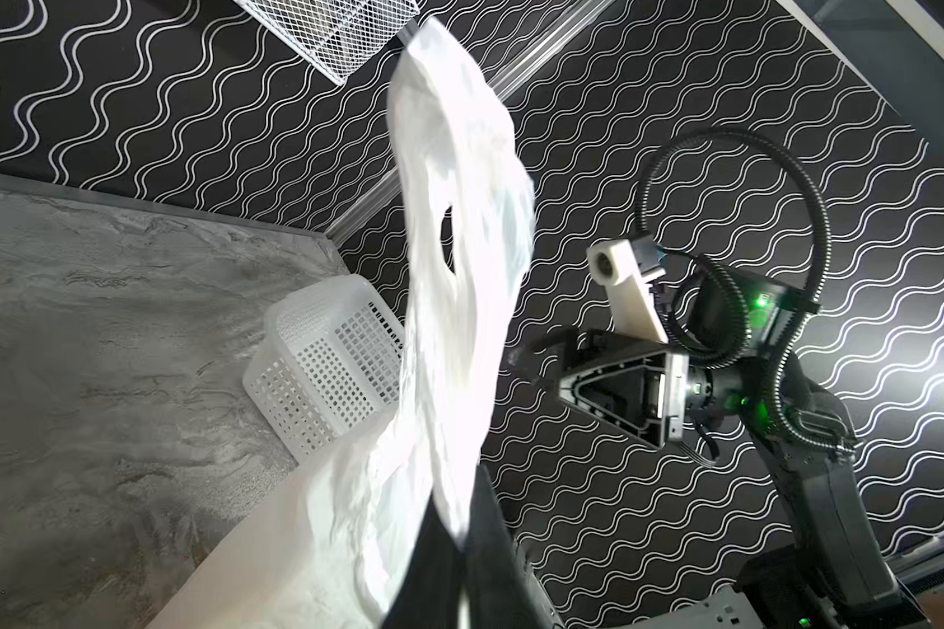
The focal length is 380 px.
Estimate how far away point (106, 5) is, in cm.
32.0
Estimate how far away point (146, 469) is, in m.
0.321
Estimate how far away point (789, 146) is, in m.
0.632
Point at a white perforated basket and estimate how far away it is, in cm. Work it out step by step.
Location: (348, 324)
Edges: (255, 403), (395, 317)
Size in pixels = √((395 − 255)² + (403 − 317)²) = 164 px
Real size ≈ 24.5 cm
Depth = focal length × real size ÷ size in pixels = 380 × 24.5 ÷ 164 = 56.8 cm
